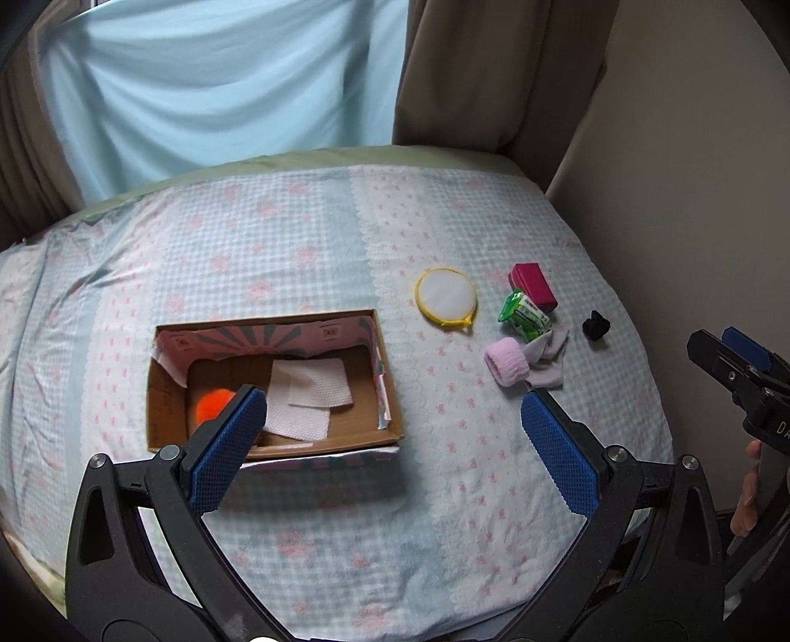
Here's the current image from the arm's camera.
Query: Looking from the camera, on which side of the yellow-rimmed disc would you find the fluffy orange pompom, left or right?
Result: left
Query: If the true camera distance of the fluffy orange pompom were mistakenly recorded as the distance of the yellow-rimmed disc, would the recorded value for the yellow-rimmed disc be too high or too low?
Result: too low
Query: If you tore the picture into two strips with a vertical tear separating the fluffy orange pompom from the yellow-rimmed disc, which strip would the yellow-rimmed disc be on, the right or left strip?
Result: right
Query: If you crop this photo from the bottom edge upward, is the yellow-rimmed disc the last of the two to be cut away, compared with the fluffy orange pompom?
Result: yes
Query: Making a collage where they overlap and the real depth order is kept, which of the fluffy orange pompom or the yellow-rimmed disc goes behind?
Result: the yellow-rimmed disc
